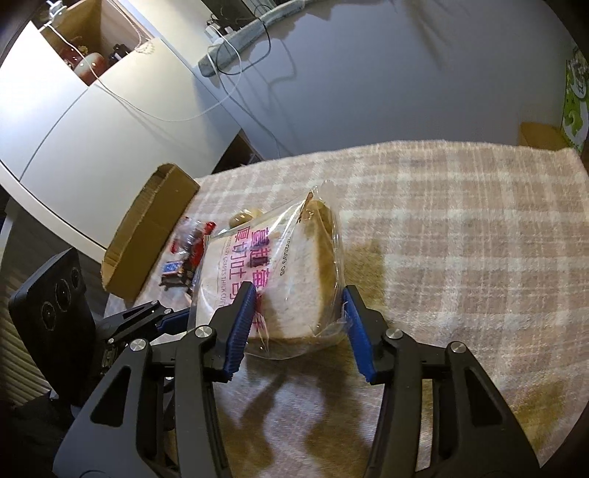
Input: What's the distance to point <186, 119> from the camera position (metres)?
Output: 0.612 metres
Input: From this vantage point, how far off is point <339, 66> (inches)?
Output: 18.6 inches
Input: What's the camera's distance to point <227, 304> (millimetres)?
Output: 131 millimetres
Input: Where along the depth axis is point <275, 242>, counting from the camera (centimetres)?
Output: 12.9 centimetres
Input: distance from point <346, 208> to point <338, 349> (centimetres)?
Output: 11.7 centimetres
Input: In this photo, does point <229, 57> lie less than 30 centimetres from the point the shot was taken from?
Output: no
